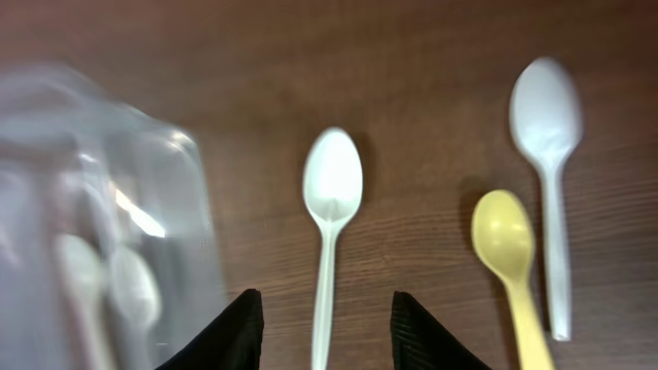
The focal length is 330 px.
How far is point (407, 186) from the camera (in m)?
0.214
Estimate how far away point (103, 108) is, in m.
0.239
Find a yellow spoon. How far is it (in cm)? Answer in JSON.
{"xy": [501, 229], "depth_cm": 19.6}
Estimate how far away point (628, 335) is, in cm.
20.0
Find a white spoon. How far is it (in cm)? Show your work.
Location: (545, 108)
Edge pixels: (540, 59), (566, 340)
Size in the image = √((566 − 540)² + (340 − 59)²) = 282 px
Real size ≈ 17.3 cm
Distance = focal length × real size ÷ size in the image = 330 × 17.3 ÷ 282 = 20.2 cm
